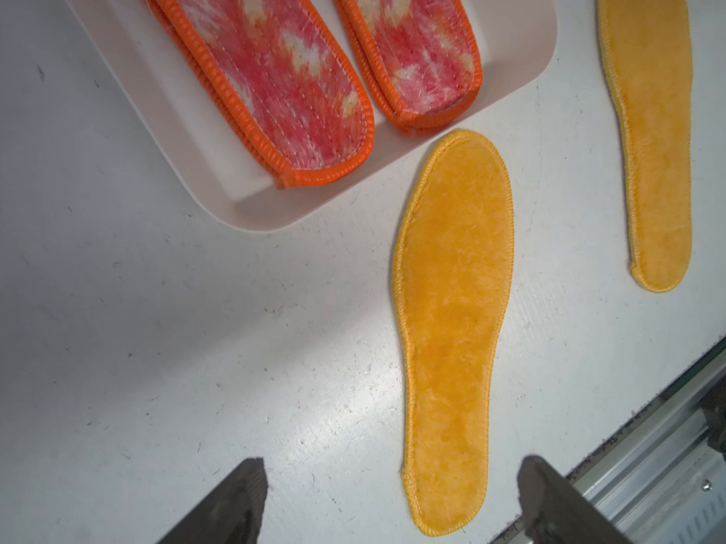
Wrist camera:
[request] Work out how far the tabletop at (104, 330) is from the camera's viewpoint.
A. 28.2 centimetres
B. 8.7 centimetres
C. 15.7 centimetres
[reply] C
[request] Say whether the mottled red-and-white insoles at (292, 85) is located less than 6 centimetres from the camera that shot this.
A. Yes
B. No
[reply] B
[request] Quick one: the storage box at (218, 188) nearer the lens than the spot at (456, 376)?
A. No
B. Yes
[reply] B
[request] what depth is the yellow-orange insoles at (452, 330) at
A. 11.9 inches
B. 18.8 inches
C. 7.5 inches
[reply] C
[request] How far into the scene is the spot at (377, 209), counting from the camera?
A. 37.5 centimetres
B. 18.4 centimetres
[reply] B
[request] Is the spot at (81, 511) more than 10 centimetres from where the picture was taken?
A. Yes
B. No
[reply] A
